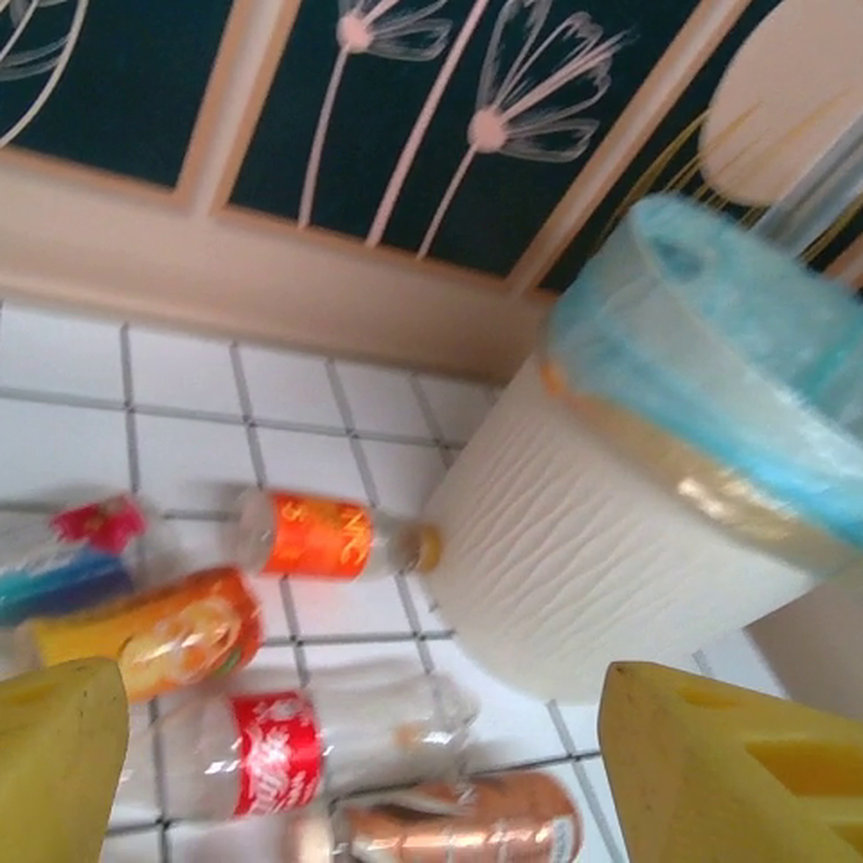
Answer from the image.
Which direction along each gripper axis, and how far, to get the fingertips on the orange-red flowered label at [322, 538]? left by 0.9 in, then down by 7.9 in, then forward by 12.9 in
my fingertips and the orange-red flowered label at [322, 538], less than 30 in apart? yes
